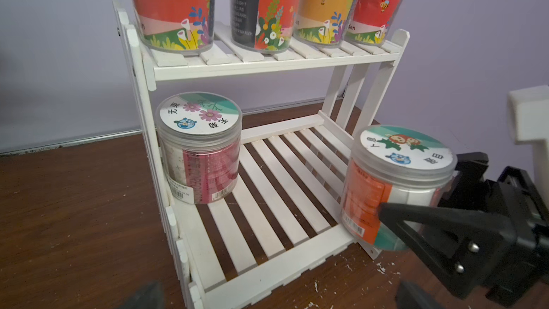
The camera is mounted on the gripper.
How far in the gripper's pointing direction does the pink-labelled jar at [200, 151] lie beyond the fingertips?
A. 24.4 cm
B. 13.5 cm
B
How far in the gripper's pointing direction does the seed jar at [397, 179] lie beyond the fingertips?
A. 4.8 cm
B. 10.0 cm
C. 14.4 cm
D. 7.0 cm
B
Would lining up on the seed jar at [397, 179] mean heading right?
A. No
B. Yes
B
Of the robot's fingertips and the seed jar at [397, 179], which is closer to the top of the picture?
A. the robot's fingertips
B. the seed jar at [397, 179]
B
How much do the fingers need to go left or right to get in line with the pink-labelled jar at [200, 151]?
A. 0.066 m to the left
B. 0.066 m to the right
A
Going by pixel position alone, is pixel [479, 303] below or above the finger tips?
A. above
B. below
B
